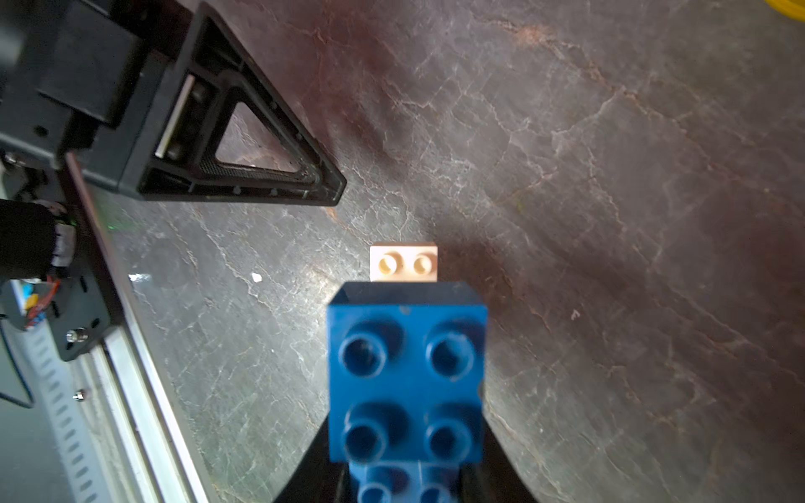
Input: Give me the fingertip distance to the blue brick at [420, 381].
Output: 4.5cm
